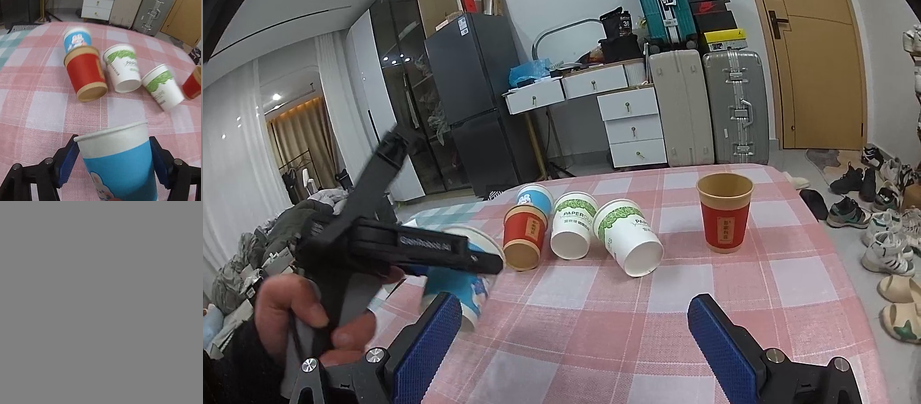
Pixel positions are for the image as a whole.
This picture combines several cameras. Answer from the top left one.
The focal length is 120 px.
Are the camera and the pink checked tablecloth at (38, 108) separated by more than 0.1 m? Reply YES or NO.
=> YES
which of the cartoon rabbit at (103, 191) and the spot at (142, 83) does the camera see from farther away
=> Probably the spot at (142, 83).
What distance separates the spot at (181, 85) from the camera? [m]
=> About 0.299 m.
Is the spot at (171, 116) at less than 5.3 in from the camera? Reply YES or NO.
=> NO
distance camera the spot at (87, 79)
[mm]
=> I'd estimate 185 mm.
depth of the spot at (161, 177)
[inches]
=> Somewhere near 2.6 in.
